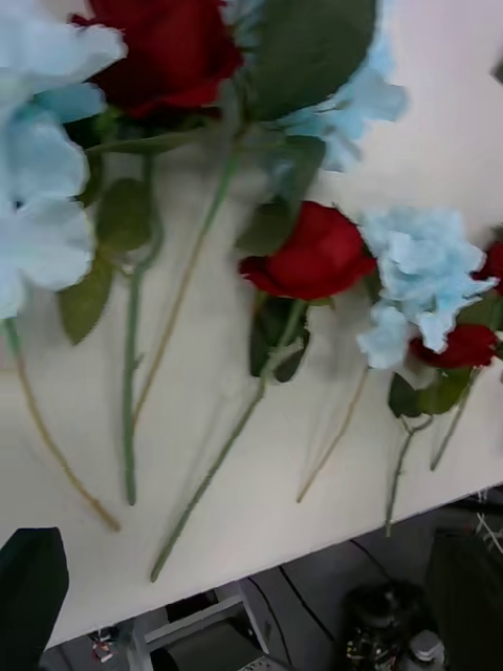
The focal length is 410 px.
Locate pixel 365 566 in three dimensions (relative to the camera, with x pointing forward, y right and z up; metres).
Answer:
(2.082, 0.592, -1.181)

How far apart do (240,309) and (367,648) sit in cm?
231.5

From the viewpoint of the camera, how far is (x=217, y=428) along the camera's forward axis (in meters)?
0.329

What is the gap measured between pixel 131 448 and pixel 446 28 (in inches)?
17.97

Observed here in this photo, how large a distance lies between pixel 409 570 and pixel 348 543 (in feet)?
2.447

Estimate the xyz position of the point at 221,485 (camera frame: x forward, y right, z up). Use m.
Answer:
(0.348, -0.023, -0.127)

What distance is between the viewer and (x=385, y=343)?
0.309m

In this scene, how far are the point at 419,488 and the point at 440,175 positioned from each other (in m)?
0.402

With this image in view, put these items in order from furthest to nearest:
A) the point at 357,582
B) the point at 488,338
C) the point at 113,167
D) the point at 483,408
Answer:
the point at 357,582
the point at 483,408
the point at 488,338
the point at 113,167

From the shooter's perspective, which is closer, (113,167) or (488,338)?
(113,167)

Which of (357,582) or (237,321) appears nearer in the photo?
(237,321)

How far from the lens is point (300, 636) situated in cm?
191.6

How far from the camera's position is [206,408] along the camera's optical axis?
1.045ft

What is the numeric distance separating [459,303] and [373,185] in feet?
0.454

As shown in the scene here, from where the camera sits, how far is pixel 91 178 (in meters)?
0.228

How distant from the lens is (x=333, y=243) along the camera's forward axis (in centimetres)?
27.0

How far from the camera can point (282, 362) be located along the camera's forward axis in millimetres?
327

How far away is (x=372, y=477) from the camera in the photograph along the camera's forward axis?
0.484 m

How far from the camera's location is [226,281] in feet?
0.988

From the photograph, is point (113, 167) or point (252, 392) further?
point (252, 392)

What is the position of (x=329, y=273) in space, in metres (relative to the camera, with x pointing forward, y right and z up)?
(0.271, 0.053, 0.041)

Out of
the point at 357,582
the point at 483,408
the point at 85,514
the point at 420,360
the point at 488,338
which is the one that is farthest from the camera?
the point at 357,582

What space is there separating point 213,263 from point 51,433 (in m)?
0.153
